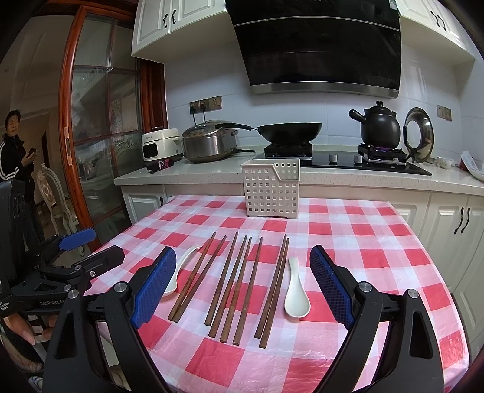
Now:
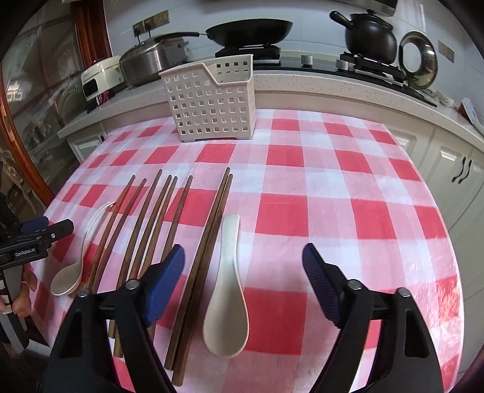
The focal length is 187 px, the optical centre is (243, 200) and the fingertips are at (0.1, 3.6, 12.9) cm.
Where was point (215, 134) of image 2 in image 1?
[273, 213]
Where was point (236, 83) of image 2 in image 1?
[292, 180]
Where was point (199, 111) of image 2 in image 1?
[264, 196]
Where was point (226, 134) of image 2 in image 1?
[281, 214]
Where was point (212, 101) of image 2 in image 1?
[275, 191]
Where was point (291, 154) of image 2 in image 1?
[323, 228]
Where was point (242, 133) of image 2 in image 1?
[291, 214]
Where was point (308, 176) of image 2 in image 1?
[334, 239]
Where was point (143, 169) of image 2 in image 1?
[220, 230]
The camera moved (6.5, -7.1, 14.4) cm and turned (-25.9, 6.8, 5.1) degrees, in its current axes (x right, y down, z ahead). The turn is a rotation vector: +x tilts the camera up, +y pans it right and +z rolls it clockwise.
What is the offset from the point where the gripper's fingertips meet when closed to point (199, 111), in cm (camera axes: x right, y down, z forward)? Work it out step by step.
Match in image 1: (264, 196)
Lens distortion: too large to triangulate
Depth by eye ≈ 28.6 cm
Right of the camera ≈ -7.5 cm
Down from the camera ≈ -15.1 cm
From the fingertips = (right, down, depth) - fingertips = (-7.5, -15.1, 28.6) - (0.1, 3.6, 12.9) = (-7.6, -18.7, 15.7) cm
If I closed now, would that point be between the fingertips? no
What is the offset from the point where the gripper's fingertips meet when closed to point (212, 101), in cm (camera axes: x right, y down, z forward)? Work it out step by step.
Match in image 1: (275, 191)
Lens distortion: too large to triangulate
Depth by eye ≈ 27.3 cm
Right of the camera ≈ -5.0 cm
Down from the camera ≈ -16.1 cm
From the fingertips = (right, down, depth) - fingertips = (-5.0, -16.1, 27.3) - (0.1, 3.6, 12.9) = (-5.1, -19.7, 14.4) cm
If I closed now, would that point be between the fingertips? no
